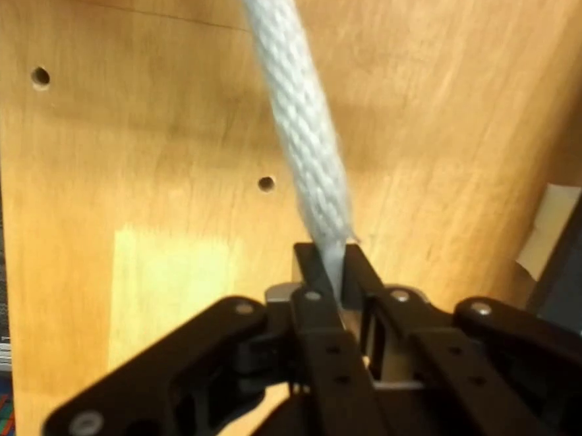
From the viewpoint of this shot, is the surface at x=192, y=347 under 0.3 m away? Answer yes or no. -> Yes
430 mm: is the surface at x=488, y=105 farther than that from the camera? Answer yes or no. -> No
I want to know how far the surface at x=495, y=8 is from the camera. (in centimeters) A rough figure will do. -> 25 cm
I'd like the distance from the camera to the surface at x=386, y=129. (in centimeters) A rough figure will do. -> 27 cm
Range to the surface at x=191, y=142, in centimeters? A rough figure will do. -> 27 cm
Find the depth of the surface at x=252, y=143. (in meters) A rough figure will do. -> 0.27 m
